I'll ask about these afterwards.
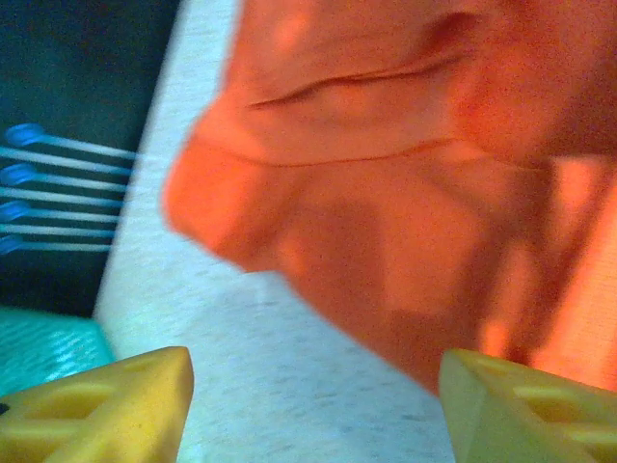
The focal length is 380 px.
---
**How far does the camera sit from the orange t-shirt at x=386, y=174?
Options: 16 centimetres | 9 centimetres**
16 centimetres

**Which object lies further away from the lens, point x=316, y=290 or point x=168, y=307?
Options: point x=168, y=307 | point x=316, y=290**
point x=168, y=307

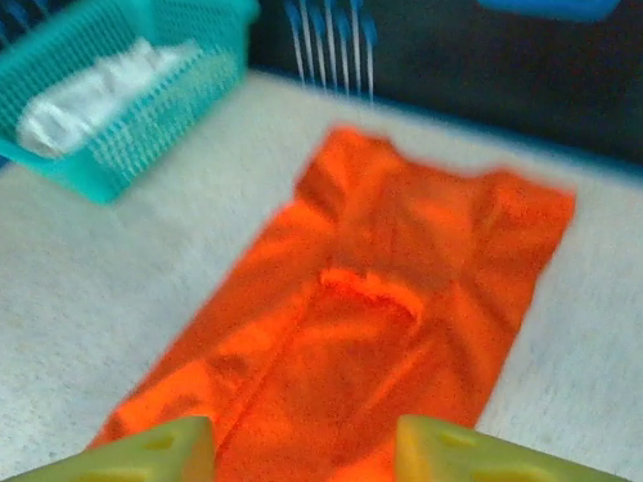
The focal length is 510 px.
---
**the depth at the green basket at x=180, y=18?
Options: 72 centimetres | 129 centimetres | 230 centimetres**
72 centimetres

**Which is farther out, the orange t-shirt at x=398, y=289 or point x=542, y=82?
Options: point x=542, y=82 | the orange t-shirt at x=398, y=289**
point x=542, y=82

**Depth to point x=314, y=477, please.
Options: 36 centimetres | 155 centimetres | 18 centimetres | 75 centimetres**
36 centimetres

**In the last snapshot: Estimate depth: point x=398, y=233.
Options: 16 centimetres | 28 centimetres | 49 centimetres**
49 centimetres

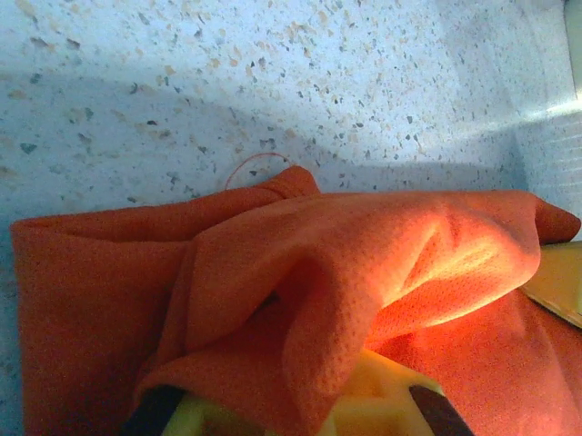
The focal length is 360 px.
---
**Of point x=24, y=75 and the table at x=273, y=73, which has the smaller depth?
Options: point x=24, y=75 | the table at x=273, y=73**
point x=24, y=75

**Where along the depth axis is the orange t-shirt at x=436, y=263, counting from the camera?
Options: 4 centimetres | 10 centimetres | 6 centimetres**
10 centimetres

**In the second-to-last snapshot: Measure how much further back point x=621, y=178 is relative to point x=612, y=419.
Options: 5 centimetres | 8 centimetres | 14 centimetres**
14 centimetres

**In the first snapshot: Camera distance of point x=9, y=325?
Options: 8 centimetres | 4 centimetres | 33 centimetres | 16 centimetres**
33 centimetres

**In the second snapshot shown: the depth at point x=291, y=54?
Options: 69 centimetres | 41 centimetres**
69 centimetres

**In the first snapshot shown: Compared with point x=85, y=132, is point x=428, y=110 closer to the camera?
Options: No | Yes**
Yes

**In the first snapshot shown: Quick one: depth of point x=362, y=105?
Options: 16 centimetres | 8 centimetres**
16 centimetres

